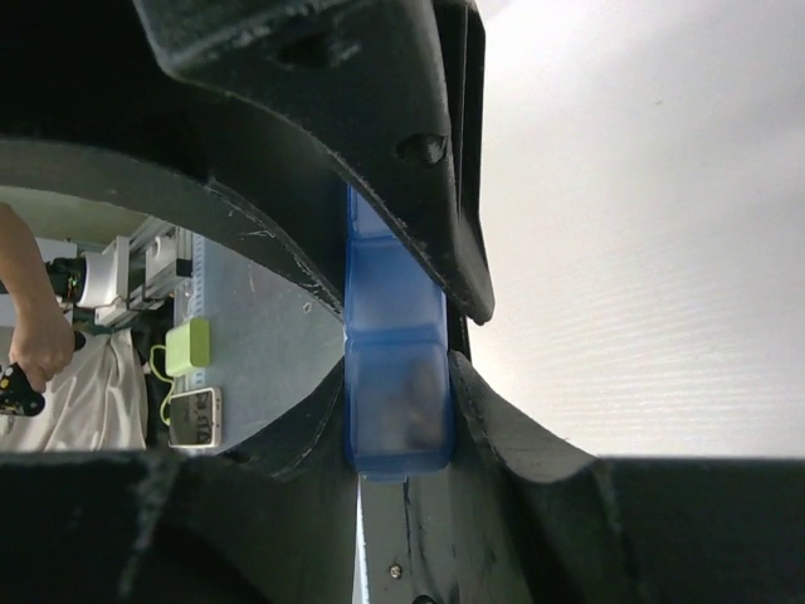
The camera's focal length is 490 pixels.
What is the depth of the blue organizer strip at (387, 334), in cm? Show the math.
Actual size ≈ 2.3 cm
Endpoints: (346, 335), (445, 333)
Size in pixels = √((445 − 346)² + (335 − 333)²) = 99 px
Distance = focal length × actual size / size in pixels = 490 × 2.3 / 99 = 11.4 cm
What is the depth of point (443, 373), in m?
0.109
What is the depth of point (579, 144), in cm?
33.5
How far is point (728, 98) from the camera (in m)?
0.273
